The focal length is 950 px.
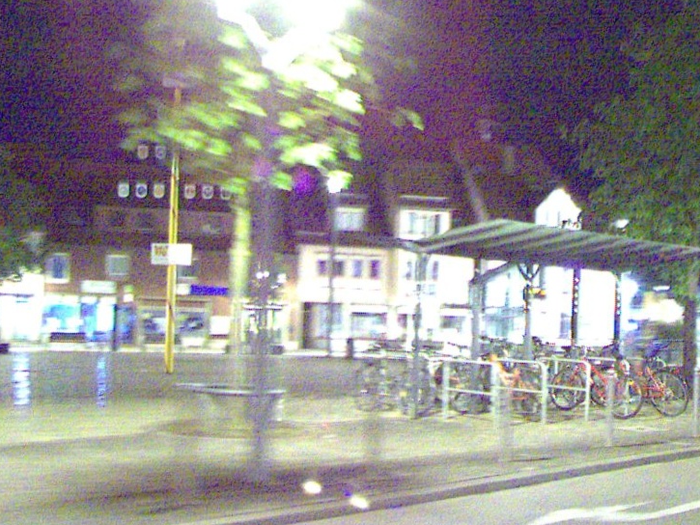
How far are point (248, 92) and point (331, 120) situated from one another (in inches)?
65.3

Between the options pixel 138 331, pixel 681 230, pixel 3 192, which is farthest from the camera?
pixel 138 331

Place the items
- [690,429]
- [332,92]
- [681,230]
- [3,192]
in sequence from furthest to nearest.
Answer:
[3,192] > [681,230] > [690,429] > [332,92]

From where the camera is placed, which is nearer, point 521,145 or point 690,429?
point 690,429

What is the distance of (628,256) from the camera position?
1563 centimetres

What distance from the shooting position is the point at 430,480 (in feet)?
28.2

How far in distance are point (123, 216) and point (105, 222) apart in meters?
1.10

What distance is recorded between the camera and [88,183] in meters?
57.5

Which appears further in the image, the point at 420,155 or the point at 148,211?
the point at 420,155

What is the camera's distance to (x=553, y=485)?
890 centimetres

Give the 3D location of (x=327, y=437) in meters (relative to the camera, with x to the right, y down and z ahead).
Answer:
(-0.25, 1.90, 10.66)

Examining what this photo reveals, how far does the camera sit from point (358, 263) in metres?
59.4

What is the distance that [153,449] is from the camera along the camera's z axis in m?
9.39

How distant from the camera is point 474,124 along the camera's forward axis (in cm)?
6911

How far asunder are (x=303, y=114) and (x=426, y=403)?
5.35m

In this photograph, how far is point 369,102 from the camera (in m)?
11.5

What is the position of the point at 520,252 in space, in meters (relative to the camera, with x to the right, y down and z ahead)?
(2.63, -0.14, 14.76)

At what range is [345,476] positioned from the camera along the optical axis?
850cm

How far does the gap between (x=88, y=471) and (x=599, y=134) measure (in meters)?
13.8

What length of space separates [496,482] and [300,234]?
49402 mm

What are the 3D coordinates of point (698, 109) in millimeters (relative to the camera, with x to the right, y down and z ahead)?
(6139, -2584, 17076)

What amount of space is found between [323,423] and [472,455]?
2.40 metres

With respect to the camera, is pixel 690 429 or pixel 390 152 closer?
pixel 690 429
